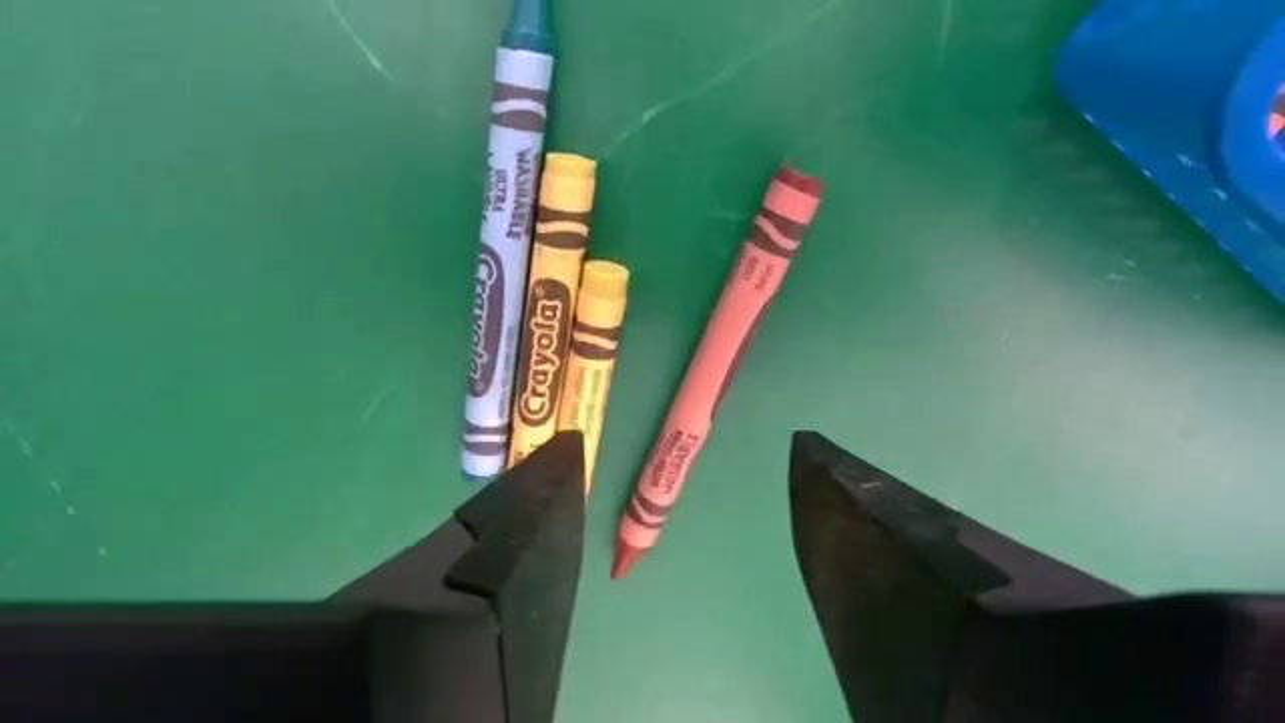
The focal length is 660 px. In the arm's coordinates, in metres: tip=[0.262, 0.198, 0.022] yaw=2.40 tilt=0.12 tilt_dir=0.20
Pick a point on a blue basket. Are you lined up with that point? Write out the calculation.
Blue basket: at (1171, 67)
Spot straight below the gripper: (699, 418)
Error right in the picture: about 0.049 m
Error up in the picture: about 0.062 m
Picture right, in the arm's axes = (cos(yaw), sin(yaw)) = (cos(2.40), sin(2.40)) = (-0.737, 0.675)
Picture up, in the arm's axes = (-sin(yaw), cos(yaw)) = (-0.675, -0.737)
Move = error right * picture right + error up * picture up = 0.049 * (-0.737, 0.675) + 0.062 * (-0.675, -0.737) = (-0.078, -0.013) m
Goal = tip + move = (0.262, 0.198) + (-0.078, -0.013) = (0.184, 0.185) m
Length of the move = sqrt((-0.078)^2 + (-0.013)^2) = 0.079 m
Lined up (within 0.02 m)? 0.079 >= 0.02, so no
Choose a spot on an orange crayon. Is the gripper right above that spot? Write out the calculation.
Orange crayon: at (792, 201)
Spot straight below the gripper: (699, 418)
Error right in the picture: about 0.012 m
Error up in the picture: about 0.041 m
Picture right, in the arm's axes = (cos(yaw), sin(yaw)) = (cos(2.40), sin(2.40)) = (-0.737, 0.675)
Picture up, in the arm's axes = (-sin(yaw), cos(yaw)) = (-0.675, -0.737)
Move = error right * picture right + error up * picture up = 0.012 * (-0.737, 0.675) + 0.041 * (-0.675, -0.737) = (-0.037, -0.022) m
Goal = tip + move = (0.262, 0.198) + (-0.037, -0.022) = (0.225, 0.176) m
Length of the move = sqrt((-0.037)^2 + (-0.022)^2) = 0.043 m
Lined up (within 0.02 m)? 0.043 >= 0.02, so no
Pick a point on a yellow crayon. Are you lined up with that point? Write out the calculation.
Yellow crayon: at (565, 207)
Spot straight below the gripper: (699, 418)
Error right in the picture: about -0.024 m
Error up in the picture: about 0.039 m
Picture right, in the arm's axes = (cos(yaw), sin(yaw)) = (cos(2.40), sin(2.40)) = (-0.737, 0.675)
Picture up, in the arm's axes = (-sin(yaw), cos(yaw)) = (-0.675, -0.737)
Move = error right * picture right + error up * picture up = -0.024 * (-0.737, 0.675) + 0.039 * (-0.675, -0.737) = (-0.009, -0.045) m
Goal = tip + move = (0.262, 0.198) + (-0.009, -0.045) = (0.253, 0.153) m
Length of the move = sqrt((-0.009)^2 + (-0.045)^2) = 0.046 m
Lined up (within 0.02 m)? 0.046 >= 0.02, so no
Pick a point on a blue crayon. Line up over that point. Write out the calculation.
Blue crayon: at (525, 59)
Spot straight below the gripper: (699, 418)
Error right in the picture: about -0.029 m
Error up in the picture: about 0.061 m
Picture right, in the arm's axes = (cos(yaw), sin(yaw)) = (cos(2.40), sin(2.40)) = (-0.737, 0.675)
Picture up, in the arm's axes = (-sin(yaw), cos(yaw)) = (-0.675, -0.737)
Move = error right * picture right + error up * picture up = -0.029 * (-0.737, 0.675) + 0.061 * (-0.675, -0.737) = (-0.020, -0.065) m
Goal = tip + move = (0.262, 0.198) + (-0.020, -0.065) = (0.242, 0.133) m
Length of the move = sqrt((-0.020)^2 + (-0.065)^2) = 0.068 m
Lined up before the move (within 0.02 m)? 0.068 >= 0.02, so no
